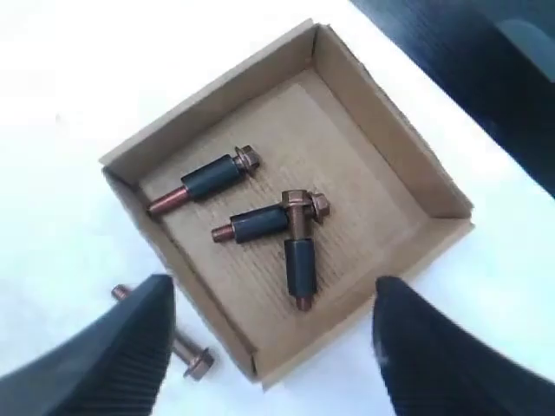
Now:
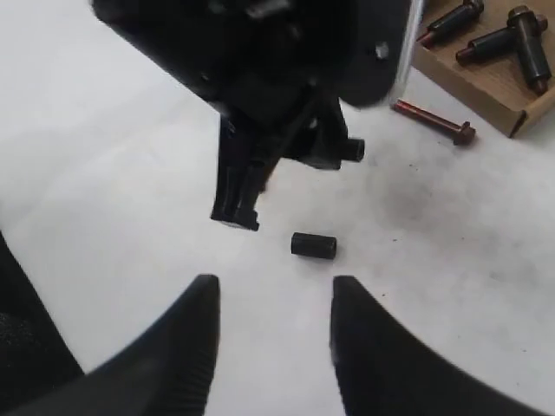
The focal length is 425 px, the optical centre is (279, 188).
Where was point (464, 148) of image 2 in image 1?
[202, 373]
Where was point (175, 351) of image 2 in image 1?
on the gripper
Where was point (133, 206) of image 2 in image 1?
out of view
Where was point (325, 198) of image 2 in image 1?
out of view
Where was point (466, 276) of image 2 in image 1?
out of view
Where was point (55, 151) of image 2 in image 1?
out of view
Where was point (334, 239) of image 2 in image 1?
out of view
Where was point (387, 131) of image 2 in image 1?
hidden
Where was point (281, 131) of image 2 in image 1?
out of view
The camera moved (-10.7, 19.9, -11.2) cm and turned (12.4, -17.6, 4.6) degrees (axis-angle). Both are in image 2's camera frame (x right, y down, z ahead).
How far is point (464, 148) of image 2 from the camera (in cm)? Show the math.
In image 1: (202, 373)
Lens distortion: small
With the camera's turn undone = (202, 373) rotated by (-12.4, 17.6, -4.6) degrees = (354, 496)
Disparity in y = 496 - 148 = 348 px
Pixels from centre = 496 - 188 = 308 px
Depth = (focal length · move down - pixels from centre · move ahead) / disparity = (425 · 19.9 - 308 · (-11.2)) / 348 = (8457.5 - (-3449.6)) / 348 = 11907.1 / 348 = 34.2 cm
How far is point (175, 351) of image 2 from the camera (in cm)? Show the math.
In image 1: it moves with the camera, so can't triangulate
Depth by eye ≈ 7.8 cm
